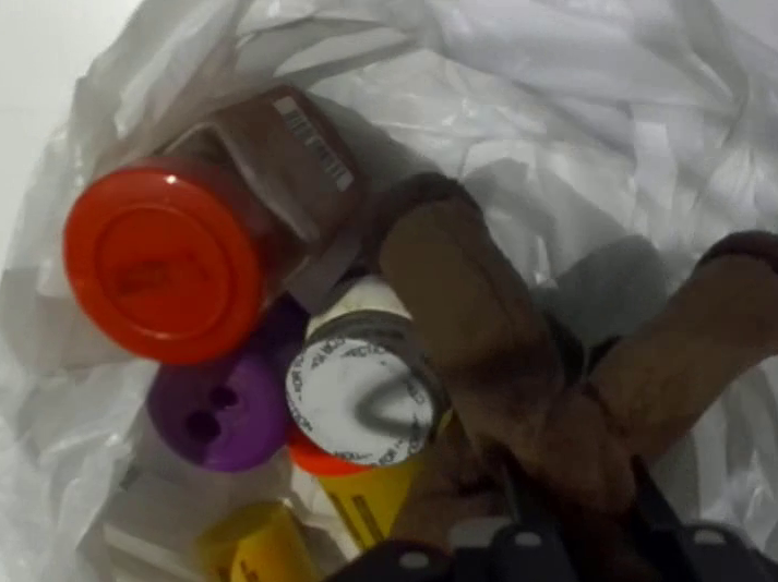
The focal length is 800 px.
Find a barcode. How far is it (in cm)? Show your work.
Pixel: (300, 126)
Opposite edges: (279, 99), (349, 187)
Size in the image = √((349 − 279)² + (187 − 99)²) = 112 px
Physical size ≈ 2.9 cm
Depth = focal length × physical size ÷ size in the image = 800 × 2.9 ÷ 112 = 20.7 cm
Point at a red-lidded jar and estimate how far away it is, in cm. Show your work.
Pixel: (203, 221)
Opposite edges: (167, 147), (262, 310)
Size in the image = √((262 − 167)² + (310 − 147)²) = 189 px
Physical size ≈ 4.0 cm
Depth = focal length × physical size ÷ size in the image = 800 × 4.0 ÷ 189 = 16.9 cm
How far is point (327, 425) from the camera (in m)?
0.216
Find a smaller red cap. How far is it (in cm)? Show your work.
Pixel: (165, 274)
Opposite edges: (135, 165), (191, 363)
Size in the image = √((191 − 135)² + (363 − 165)²) = 206 px
Physical size ≈ 4.6 cm
Depth = focal length × physical size ÷ size in the image = 800 × 4.6 ÷ 206 = 17.9 cm
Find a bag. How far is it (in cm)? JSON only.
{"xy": [635, 137], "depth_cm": 23.7}
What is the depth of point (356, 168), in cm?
23.7
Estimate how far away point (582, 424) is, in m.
0.153
